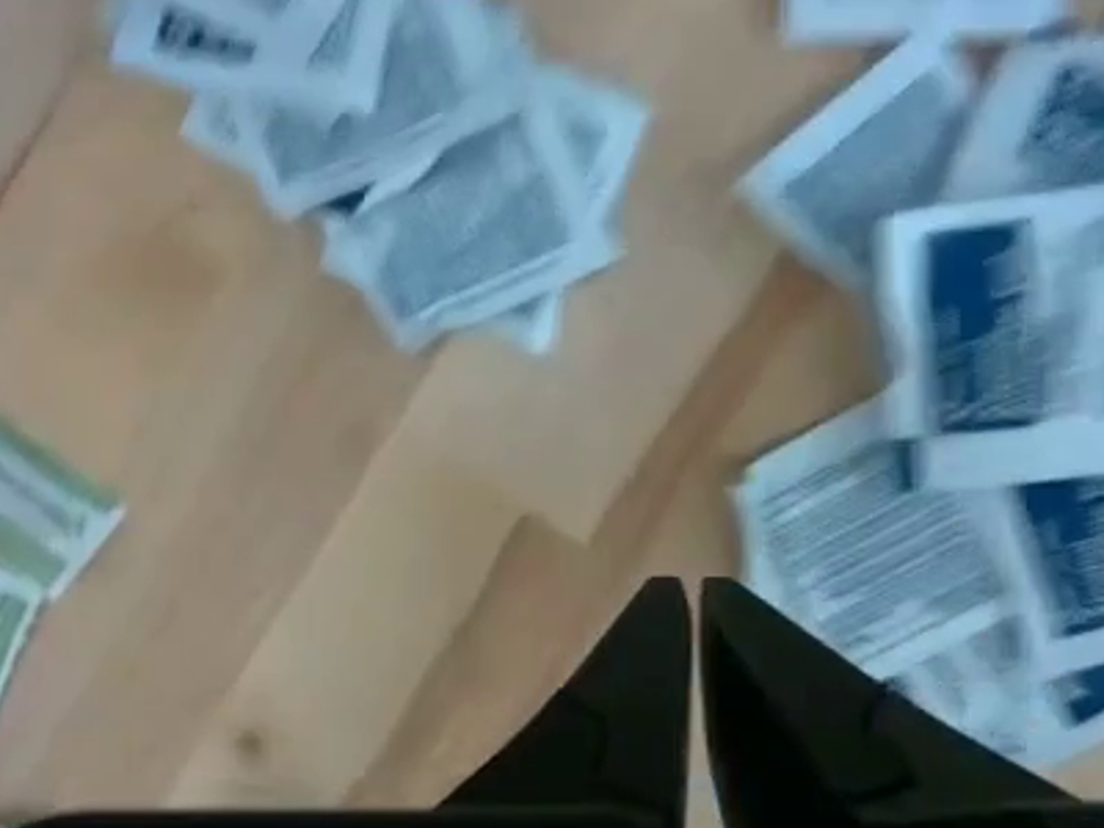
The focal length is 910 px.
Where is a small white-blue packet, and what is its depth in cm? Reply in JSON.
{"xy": [1019, 274], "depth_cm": 16.1}
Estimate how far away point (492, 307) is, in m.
0.169
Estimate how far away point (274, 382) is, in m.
0.177
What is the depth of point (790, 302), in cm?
17.1
